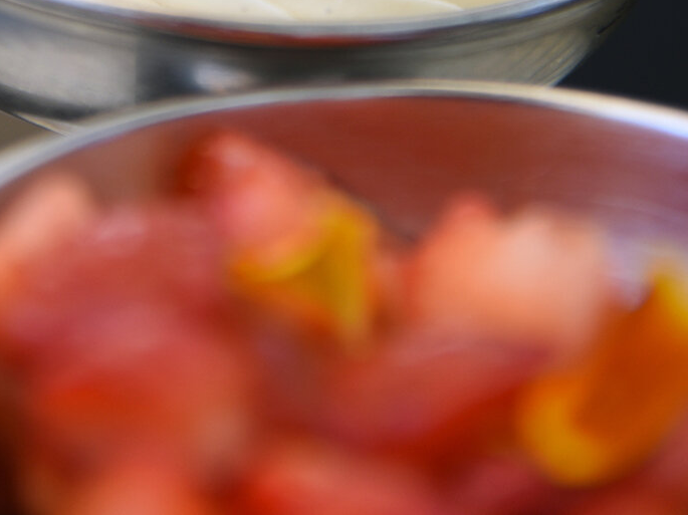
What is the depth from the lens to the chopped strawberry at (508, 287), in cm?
39.8
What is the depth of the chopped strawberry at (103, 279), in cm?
39.1
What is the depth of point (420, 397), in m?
0.39
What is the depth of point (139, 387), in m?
0.38
